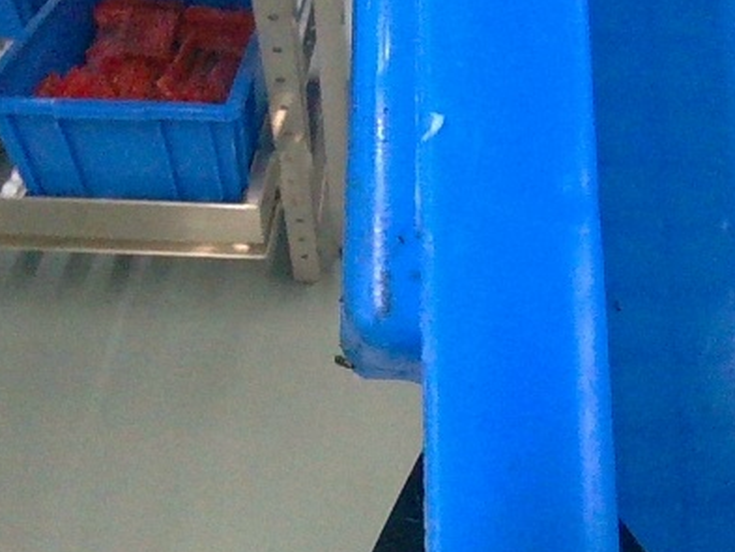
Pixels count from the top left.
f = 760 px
> Is the spot at pixel 408,369 nearer than 19 centimeters to the camera or not? Reply YES or NO.
YES.
> Quick check: how far is the spot at pixel 717,539 from the spot at pixel 408,369 in centimetres?
Approximately 16.9 centimeters.
> what is distance between the spot at pixel 272,118 and the spot at pixel 528,319
[centimetres]
Approximately 113.1 centimeters.
> Estimate the distance from the camera to the spot at pixel 245,246. [centimetres]
Approximately 119.2 centimeters.
> The spot at pixel 272,118 or the spot at pixel 528,319, farther from camera?
The spot at pixel 272,118.
> Given the spot at pixel 242,199 and the spot at pixel 717,539, return the one closer to the camera.
The spot at pixel 717,539.
> Where along the depth axis is the spot at pixel 273,116, counting from the camera in centimetres?
Approximately 115.6 centimeters.
> Could you tell me how far apart the spot at pixel 273,116 and the spot at pixel 242,199 really are in centimetres?
Approximately 13.3 centimeters.
